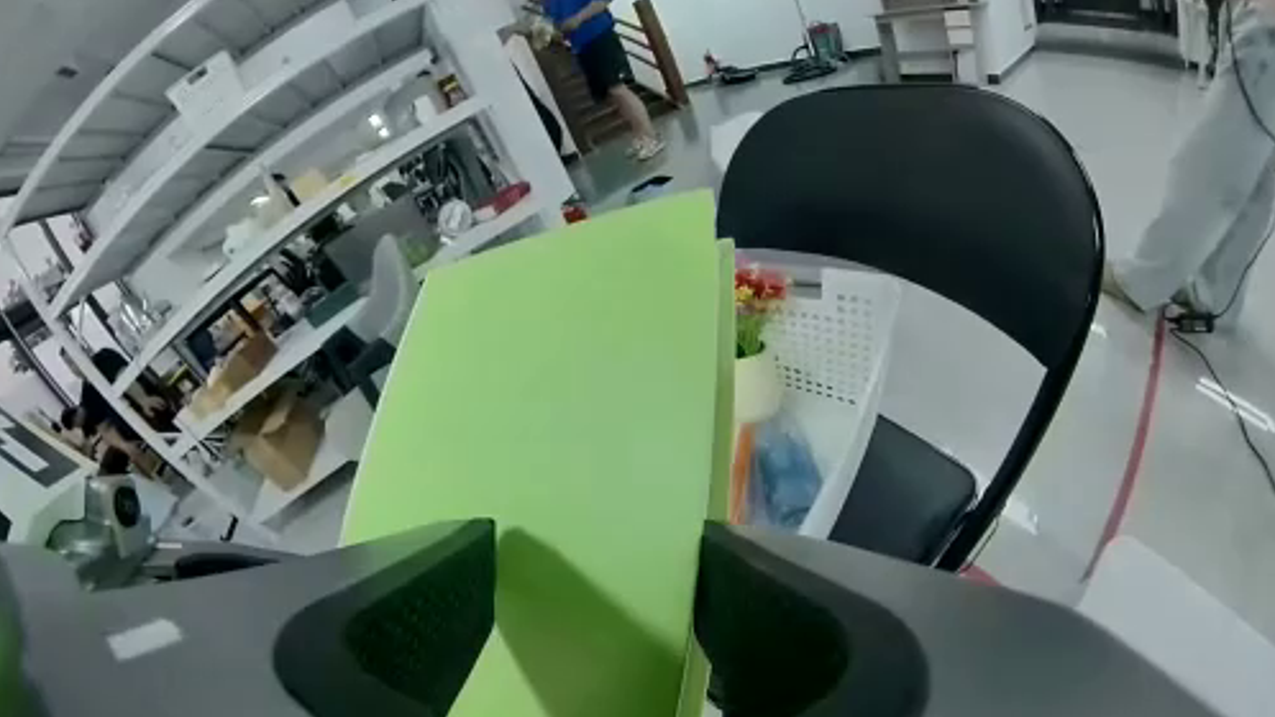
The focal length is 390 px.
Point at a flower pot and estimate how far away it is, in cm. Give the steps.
Pixel: (759, 390)
Opposite edges: (759, 354), (759, 421)
Size in the image = 421 − 354 = 67 px
Real size ≈ 7.7 cm
Depth = focal length × real size ÷ size in the image = 390 × 7.7 ÷ 67 = 44.8 cm
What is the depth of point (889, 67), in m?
2.503
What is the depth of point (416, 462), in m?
0.125
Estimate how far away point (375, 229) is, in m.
1.232
